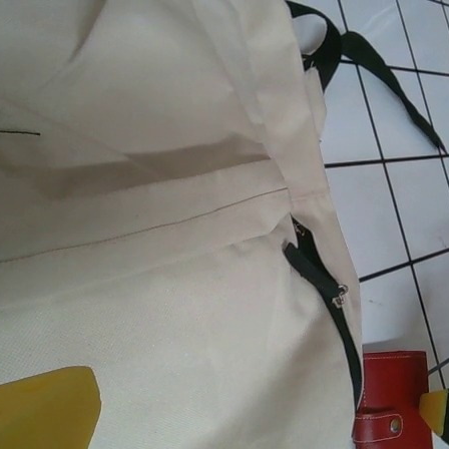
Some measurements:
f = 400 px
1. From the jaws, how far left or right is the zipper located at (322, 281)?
Right by 2.8 cm.
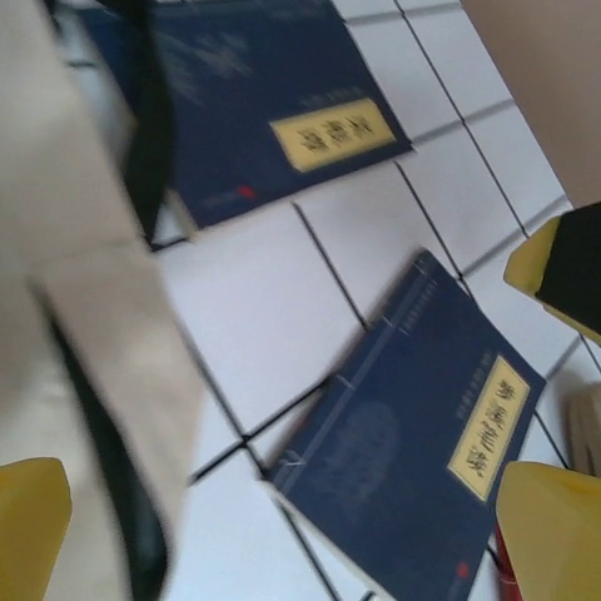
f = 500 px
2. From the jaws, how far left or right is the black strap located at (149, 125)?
Left by 6.4 cm.
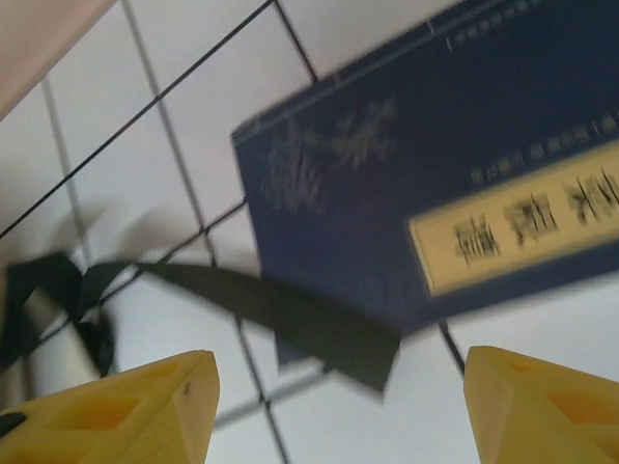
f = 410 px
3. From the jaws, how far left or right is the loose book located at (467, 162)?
Right by 5.4 cm.
